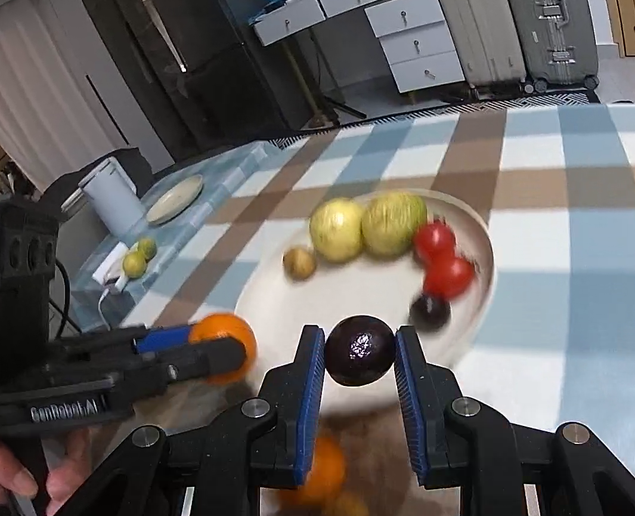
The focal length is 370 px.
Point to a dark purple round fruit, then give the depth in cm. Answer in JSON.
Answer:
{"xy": [360, 351], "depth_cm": 11.5}

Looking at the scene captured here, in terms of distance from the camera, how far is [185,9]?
1.729 m

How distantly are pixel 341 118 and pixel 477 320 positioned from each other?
201.2 cm

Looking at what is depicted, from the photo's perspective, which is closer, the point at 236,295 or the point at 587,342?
the point at 587,342

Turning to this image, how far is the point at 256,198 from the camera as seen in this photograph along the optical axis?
0.507m

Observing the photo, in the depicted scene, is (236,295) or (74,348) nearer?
(74,348)

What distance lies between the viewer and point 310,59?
206.2cm

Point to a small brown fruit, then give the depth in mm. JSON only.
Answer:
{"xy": [347, 514], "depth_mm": 143}

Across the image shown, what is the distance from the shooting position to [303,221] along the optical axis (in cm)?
39.9

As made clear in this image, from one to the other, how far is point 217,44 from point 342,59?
799 millimetres

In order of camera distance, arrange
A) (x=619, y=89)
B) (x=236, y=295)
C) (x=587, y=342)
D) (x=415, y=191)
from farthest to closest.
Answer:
(x=619, y=89) > (x=236, y=295) > (x=415, y=191) > (x=587, y=342)

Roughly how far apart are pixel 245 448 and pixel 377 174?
1.214 ft

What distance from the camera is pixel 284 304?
30.3 cm

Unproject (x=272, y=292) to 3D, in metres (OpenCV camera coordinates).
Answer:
(-0.038, 0.029, 0.311)

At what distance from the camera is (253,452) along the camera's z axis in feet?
0.234

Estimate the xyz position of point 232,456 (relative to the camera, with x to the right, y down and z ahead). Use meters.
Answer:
(-0.018, 0.040, 0.066)

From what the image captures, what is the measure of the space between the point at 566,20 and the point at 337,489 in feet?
5.610

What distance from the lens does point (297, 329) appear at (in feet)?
0.905

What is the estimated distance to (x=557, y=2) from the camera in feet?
3.171
